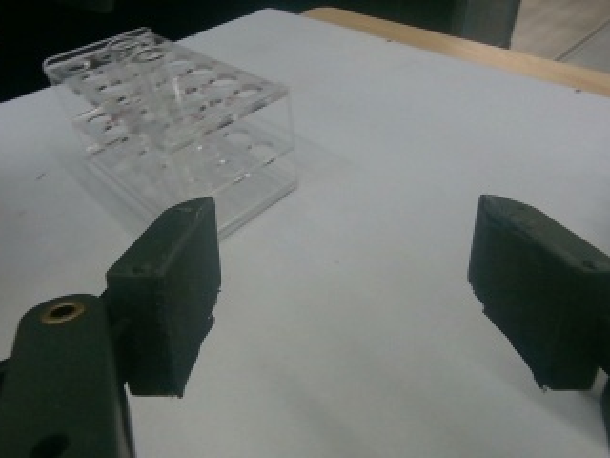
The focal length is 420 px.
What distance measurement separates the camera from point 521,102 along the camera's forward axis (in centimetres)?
34.3

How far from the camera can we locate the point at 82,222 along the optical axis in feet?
0.89

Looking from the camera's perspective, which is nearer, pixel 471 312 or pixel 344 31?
pixel 471 312

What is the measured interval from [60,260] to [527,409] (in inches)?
10.08

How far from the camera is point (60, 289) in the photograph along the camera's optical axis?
0.23m

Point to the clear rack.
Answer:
(170, 105)

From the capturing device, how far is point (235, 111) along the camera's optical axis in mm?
220

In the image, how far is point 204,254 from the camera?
0.294 ft

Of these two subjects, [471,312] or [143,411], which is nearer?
[143,411]

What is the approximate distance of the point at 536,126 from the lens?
0.32 meters

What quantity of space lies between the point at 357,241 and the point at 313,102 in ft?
0.57

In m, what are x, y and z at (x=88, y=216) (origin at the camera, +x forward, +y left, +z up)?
(0.275, 0.142, 0.008)

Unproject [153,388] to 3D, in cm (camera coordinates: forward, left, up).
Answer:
(7.5, 2.7, -2.9)

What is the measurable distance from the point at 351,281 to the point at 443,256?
54mm

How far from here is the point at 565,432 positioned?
0.16 metres

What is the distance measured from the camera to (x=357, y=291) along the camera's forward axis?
21.7 centimetres

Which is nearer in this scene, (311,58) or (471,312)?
(471,312)

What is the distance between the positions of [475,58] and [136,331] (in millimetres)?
489
